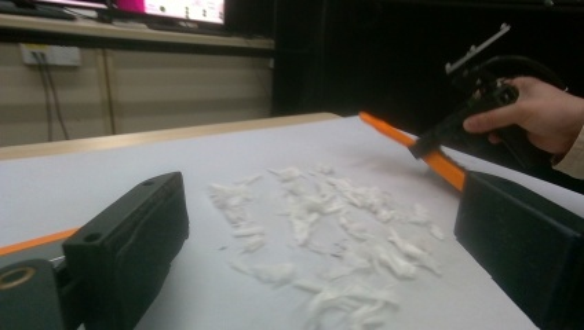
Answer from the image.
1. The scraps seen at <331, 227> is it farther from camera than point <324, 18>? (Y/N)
N
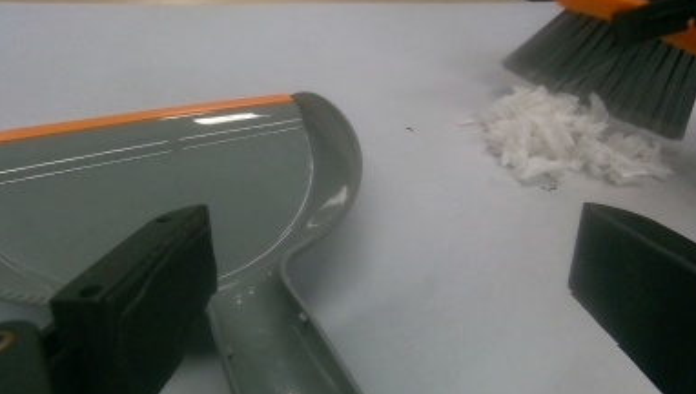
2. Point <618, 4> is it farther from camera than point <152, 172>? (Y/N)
Y
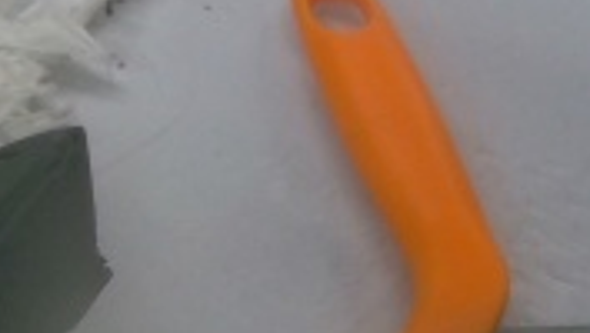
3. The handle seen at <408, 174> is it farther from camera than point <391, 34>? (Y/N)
N
